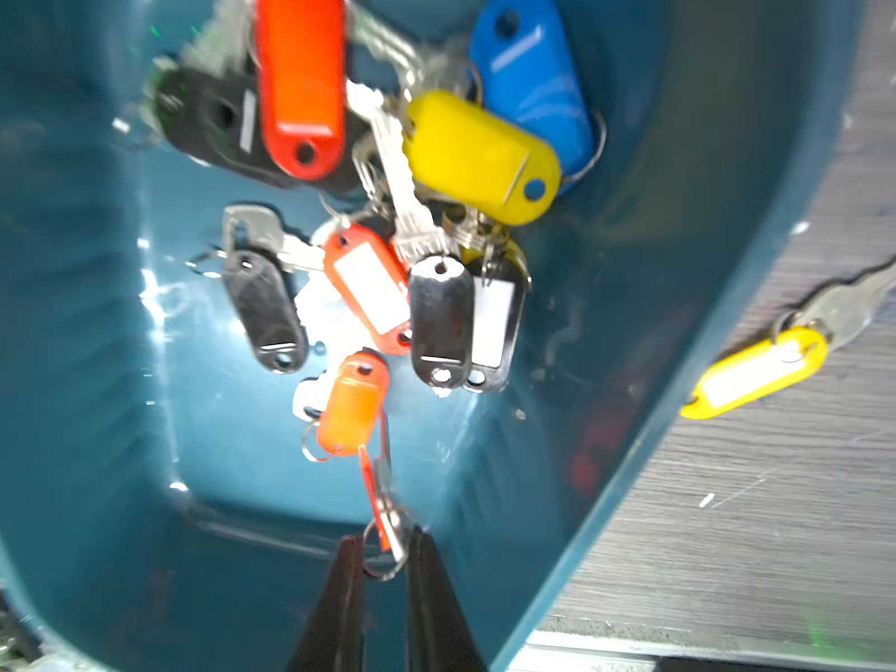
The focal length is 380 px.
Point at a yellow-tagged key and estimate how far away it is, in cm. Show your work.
Position in the image: (485, 162)
Edges: (412, 126), (554, 196)
Apparent size = √((554 − 412)² + (196 − 126)²) = 158 px
Physical size ≈ 4.2 cm
Depth = focal length × physical size ÷ apparent size = 380 × 4.2 ÷ 158 = 10.1 cm
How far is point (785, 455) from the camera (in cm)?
15.7
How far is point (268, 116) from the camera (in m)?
0.097
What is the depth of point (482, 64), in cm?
9.4
